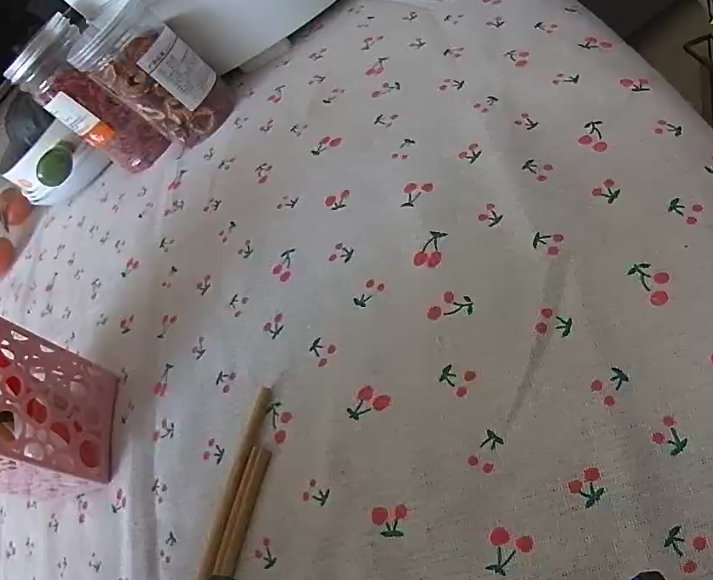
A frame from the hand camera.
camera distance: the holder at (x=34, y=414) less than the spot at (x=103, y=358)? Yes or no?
yes
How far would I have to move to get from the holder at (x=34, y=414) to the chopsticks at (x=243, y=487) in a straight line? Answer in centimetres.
12.3cm
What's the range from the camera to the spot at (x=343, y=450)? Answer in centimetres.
18.6cm
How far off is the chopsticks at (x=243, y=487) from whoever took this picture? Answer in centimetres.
19.6cm
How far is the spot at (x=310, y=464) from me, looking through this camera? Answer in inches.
7.5in
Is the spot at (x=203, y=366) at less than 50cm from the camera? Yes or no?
yes
